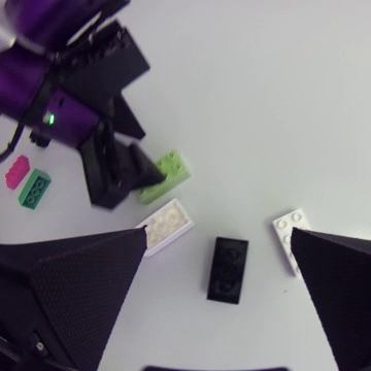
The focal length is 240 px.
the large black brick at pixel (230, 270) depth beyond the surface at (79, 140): 0.042 m
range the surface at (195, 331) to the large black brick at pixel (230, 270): 0.085 m
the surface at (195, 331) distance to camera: 0.219 m
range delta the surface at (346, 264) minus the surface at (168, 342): -0.162 m
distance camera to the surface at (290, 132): 0.249 m
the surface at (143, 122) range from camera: 0.314 m
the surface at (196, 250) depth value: 0.244 m
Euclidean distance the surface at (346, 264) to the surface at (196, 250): 0.193 m
